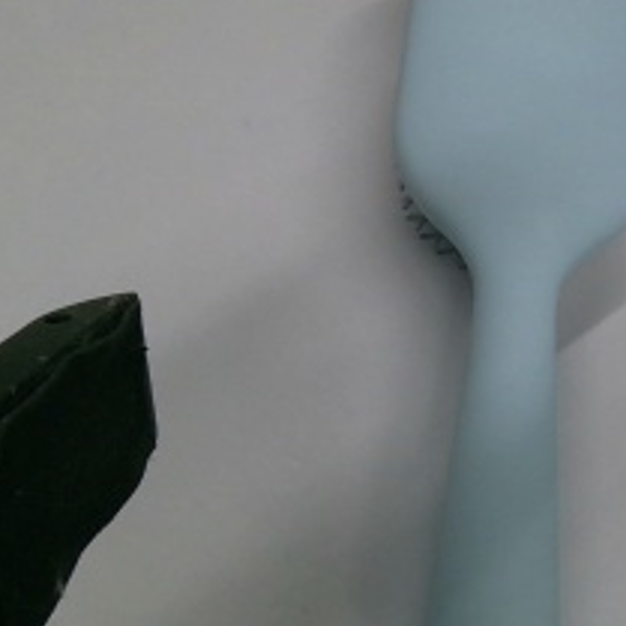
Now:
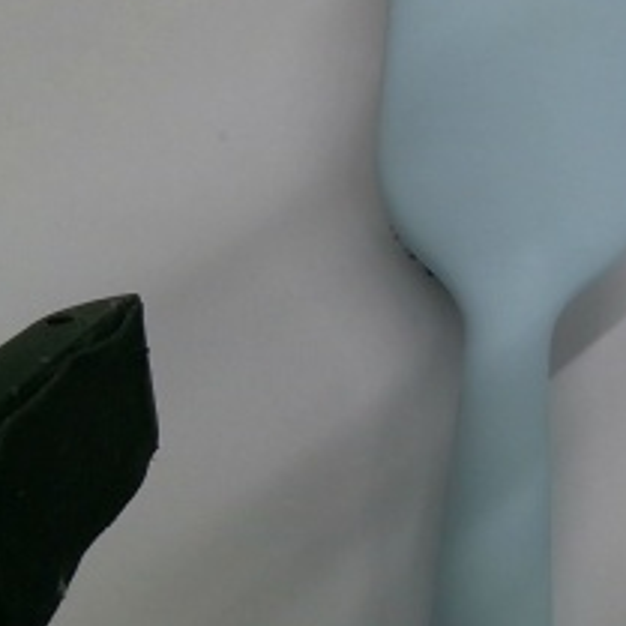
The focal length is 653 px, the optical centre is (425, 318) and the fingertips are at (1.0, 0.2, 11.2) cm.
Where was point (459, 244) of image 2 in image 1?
[471, 205]
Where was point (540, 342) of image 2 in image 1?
[547, 303]
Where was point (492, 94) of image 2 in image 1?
[506, 72]
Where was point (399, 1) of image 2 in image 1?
out of view
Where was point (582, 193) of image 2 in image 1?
[588, 164]
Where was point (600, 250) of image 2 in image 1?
[606, 215]
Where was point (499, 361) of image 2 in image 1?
[507, 317]
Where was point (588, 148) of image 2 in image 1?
[594, 124]
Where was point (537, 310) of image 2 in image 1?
[544, 269]
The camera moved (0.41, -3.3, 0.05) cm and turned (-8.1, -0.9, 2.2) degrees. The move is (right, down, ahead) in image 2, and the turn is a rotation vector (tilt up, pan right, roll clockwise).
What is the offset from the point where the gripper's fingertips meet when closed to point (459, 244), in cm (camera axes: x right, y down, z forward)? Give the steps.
Same point in image 1: (471, 205)
Lens distortion: small
Corrected for the turn = (471, 205) rotated by (8.1, 0.9, -2.2) degrees = (477, 105)
Parallax in y = 105 - 244 = -139 px
Pixels from centre = 105 - 318 = -213 px
Depth = (focal length × move down - pixels from centre × move ahead) / parallax = (653 × (-3.3) - (-213) × 0.05) / (-139) = (-2154.9 - (-10.65)) / (-139) = -2144.25 / (-139) = 15.4 cm
Right of the camera = (x - centre x) × depth / focal length = (459 - 425) × 15.4 / 653 = 0.8 cm
Down from the camera = (y - centre y) × depth / focal length = (244 - 318) × 15.4 / 653 = -1.7 cm
From the fingertips = (right, down, depth) - fingertips = (0.8, -1.7, 15.4) - (1.0, 0.2, 11.2) = (-0.2, -1.9, 4.2) cm
Between the fingers? no
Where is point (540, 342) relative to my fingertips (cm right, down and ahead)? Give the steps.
Same point in image 1: (547, 303)
Lens distortion: small
Corrected for the turn = (547, 303) rotated by (8.1, 0.9, -2.2) degrees = (557, 205)
Parallax in y = 205 - 342 = -137 px
Pixels from centre = 205 - 318 = -113 px
Depth = (focal length × move down - pixels from centre × move ahead) / parallax = (653 × (-3.3) - (-113) × 0.05) / (-137) = (-2154.9 - (-5.65)) / (-137) = -2149.25 / (-137) = 15.7 cm
Right of the camera = (x - centre x) × depth / focal length = (540 - 425) × 15.7 / 653 = 2.8 cm
Down from the camera = (y - centre y) × depth / focal length = (342 - 318) × 15.7 / 653 = 0.6 cm
From the fingertips = (right, down, depth) - fingertips = (2.8, 0.6, 15.7) - (1.0, 0.2, 11.2) = (1.8, 0.4, 4.5) cm
Between the fingers? no
